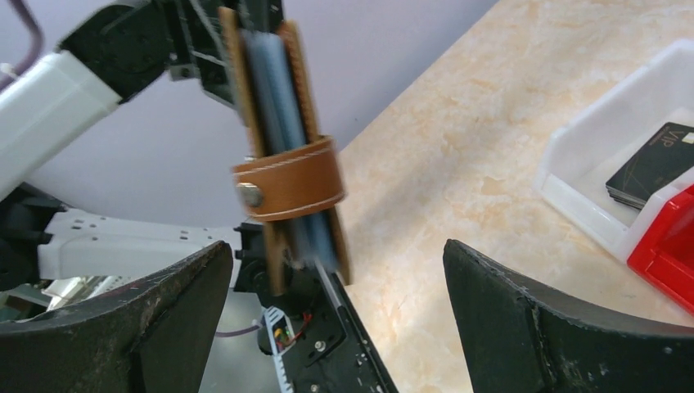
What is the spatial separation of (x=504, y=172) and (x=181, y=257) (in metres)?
0.405

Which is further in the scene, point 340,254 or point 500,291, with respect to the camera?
point 340,254

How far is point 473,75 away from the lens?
603mm

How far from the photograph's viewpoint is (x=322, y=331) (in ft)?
1.571

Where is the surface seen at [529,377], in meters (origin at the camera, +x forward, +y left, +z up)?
(0.082, -0.042, -0.042)

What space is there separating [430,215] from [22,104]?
1.442 ft

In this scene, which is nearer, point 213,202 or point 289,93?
point 289,93

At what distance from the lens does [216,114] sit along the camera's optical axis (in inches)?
25.94

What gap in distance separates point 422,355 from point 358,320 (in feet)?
0.340

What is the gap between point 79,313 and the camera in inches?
2.89

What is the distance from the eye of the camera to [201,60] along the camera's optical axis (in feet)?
0.688

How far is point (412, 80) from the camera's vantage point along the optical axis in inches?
29.93

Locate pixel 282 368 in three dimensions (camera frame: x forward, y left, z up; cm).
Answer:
(48.7, 8.9, -23.5)

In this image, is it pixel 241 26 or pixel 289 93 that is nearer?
pixel 289 93

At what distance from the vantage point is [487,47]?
625mm

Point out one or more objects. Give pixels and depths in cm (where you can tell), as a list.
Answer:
- black card (655, 167): 32.3 cm
- clear bin (588, 164)

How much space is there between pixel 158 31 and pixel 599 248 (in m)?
0.440

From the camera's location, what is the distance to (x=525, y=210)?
410 millimetres
